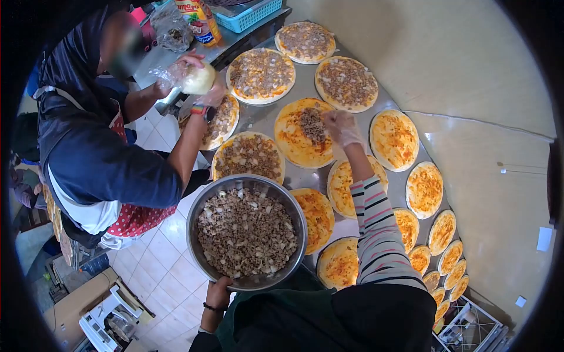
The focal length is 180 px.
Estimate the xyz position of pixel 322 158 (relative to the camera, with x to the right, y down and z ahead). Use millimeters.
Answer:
(101, -69, 487)

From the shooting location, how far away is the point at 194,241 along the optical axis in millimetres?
361

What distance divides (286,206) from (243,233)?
12.6cm

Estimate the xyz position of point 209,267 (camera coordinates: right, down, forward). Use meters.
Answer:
(-0.179, 0.196, 0.363)

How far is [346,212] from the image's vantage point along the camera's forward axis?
513 millimetres

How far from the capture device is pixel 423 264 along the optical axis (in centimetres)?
52.9

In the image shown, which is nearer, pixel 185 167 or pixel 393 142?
pixel 185 167

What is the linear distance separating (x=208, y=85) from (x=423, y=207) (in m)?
0.731

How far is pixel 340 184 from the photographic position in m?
0.499

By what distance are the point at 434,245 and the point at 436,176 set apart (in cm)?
29.3

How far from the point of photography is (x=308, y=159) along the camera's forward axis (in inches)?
19.09

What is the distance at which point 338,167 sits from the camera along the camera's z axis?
497 millimetres

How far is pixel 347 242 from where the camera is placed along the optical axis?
0.507 m

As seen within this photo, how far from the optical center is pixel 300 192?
486mm

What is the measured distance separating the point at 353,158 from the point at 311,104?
217 mm

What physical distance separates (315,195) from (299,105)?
9.99 inches

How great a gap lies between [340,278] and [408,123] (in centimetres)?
56.1

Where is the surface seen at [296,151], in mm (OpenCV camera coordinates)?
(29, -86, 484)

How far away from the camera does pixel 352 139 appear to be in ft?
1.143

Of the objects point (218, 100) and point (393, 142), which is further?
point (393, 142)
